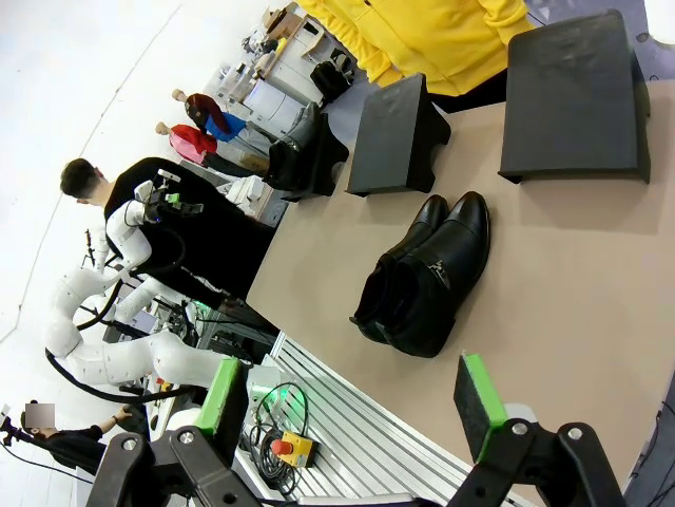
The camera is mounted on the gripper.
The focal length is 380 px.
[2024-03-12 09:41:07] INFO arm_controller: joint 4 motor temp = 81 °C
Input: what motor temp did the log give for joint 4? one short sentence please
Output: the joint 4 motor temp was 81 °C.
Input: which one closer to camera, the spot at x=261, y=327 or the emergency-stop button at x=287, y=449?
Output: emergency-stop button at x=287, y=449
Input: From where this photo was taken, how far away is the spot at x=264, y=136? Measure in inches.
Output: 195.9
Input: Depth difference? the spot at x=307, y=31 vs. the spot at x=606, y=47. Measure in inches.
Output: 148.1
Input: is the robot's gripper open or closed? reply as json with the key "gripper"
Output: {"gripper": "open"}
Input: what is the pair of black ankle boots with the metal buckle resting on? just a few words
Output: the tan tabletop
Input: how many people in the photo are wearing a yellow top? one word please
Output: one
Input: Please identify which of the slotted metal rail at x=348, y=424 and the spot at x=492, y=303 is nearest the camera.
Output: spot at x=492, y=303
